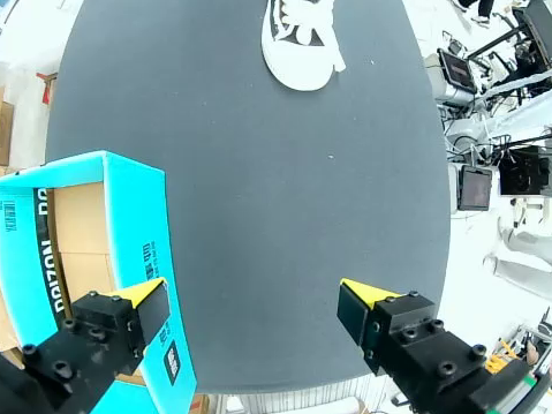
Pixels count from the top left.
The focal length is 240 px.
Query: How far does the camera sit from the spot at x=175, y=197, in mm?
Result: It's 301 mm away.
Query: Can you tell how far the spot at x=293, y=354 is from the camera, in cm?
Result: Maybe 33.1 cm.
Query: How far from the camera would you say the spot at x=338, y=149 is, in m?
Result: 0.321 m.
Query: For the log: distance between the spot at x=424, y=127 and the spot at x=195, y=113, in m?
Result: Just about 0.362 m.
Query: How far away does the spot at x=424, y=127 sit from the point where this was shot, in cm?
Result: Its depth is about 33.8 cm.
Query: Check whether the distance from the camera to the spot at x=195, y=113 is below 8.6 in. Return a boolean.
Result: False
